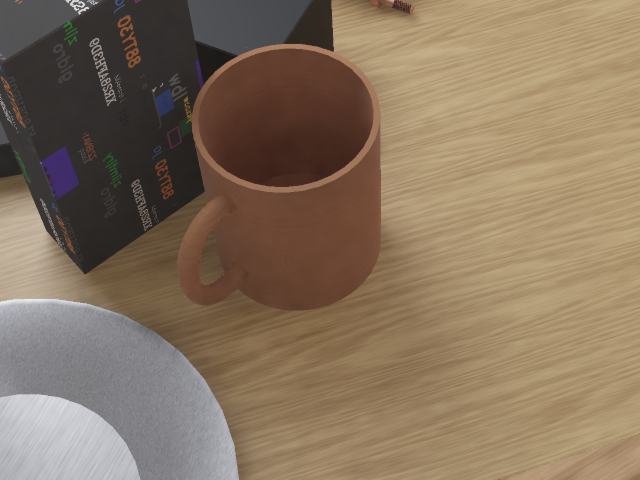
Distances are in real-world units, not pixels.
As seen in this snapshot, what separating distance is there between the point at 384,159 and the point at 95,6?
0.213 meters

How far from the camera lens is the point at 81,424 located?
0.605 metres

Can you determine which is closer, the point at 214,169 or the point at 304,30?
the point at 214,169

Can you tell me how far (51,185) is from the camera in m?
0.588

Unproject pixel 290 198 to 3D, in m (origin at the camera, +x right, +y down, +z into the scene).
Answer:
(-0.013, -0.018, 0.554)

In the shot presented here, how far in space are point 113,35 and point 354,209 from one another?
0.445ft

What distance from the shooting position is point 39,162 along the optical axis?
575mm

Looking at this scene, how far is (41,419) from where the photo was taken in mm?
608

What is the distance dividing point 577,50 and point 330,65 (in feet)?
0.637

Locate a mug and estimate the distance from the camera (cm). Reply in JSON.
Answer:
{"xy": [286, 143], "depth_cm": 65.8}

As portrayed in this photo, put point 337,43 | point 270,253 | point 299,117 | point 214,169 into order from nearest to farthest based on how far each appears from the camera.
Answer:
point 214,169
point 270,253
point 299,117
point 337,43

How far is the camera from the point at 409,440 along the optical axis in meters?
0.597

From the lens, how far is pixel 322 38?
0.705 metres

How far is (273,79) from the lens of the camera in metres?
0.614

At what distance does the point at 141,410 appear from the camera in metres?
0.602

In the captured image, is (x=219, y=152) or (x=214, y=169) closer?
(x=214, y=169)

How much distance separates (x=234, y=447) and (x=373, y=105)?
17.1 cm

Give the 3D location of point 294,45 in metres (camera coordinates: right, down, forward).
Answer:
(-0.012, -0.093, 0.597)
